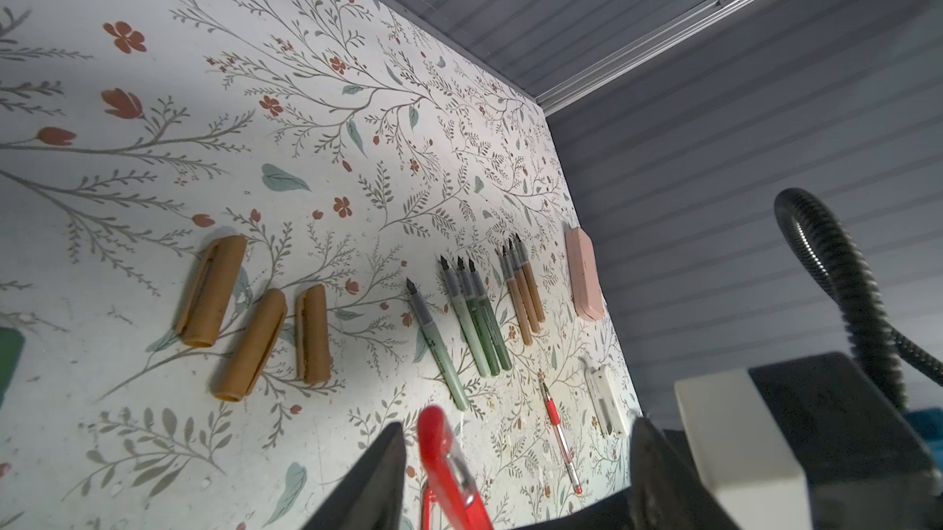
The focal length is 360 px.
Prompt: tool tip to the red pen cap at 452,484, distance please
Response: 23 mm.

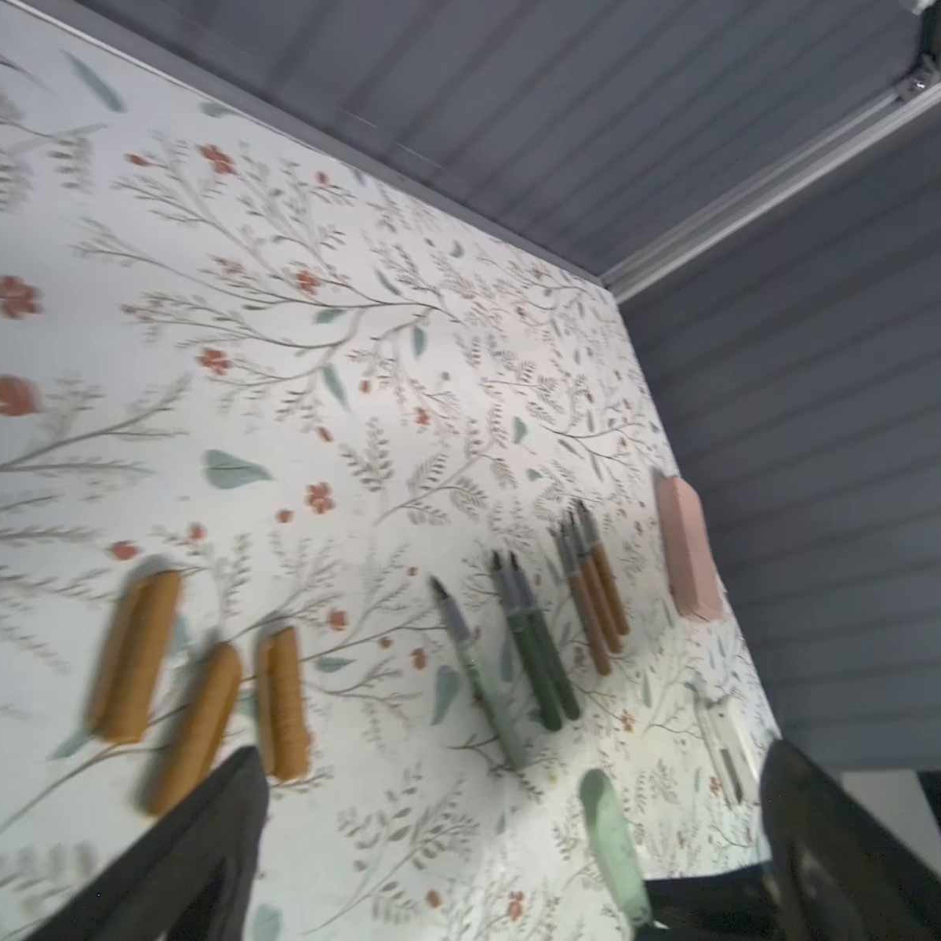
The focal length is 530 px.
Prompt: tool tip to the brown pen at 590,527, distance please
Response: 399 mm.

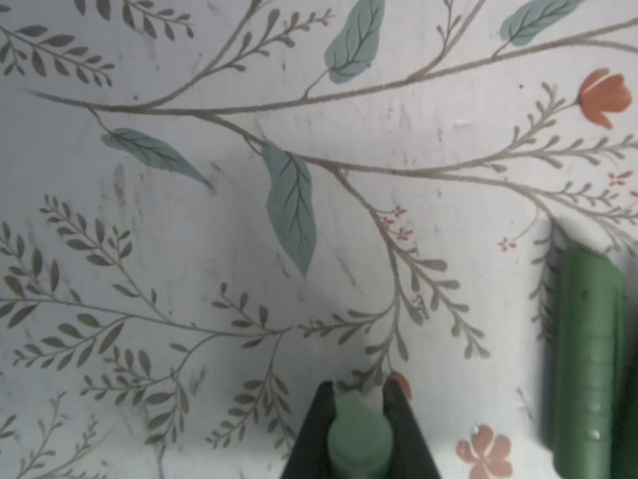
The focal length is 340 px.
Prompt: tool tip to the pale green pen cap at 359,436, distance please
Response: 20 mm.

